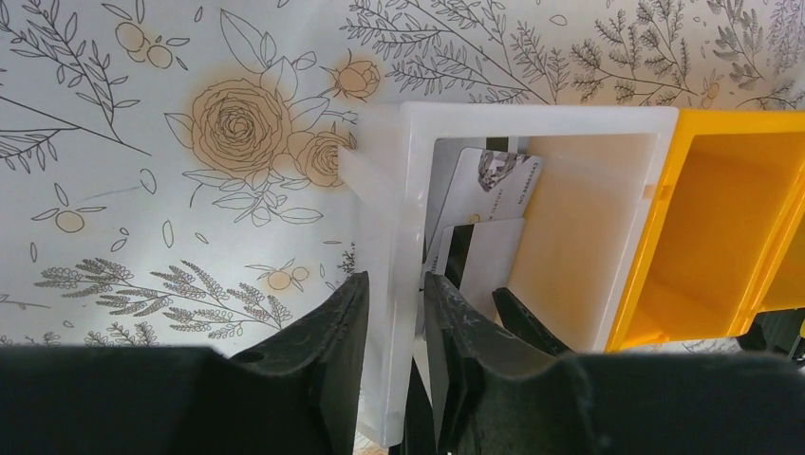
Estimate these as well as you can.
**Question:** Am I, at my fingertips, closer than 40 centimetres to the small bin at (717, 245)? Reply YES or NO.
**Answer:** YES

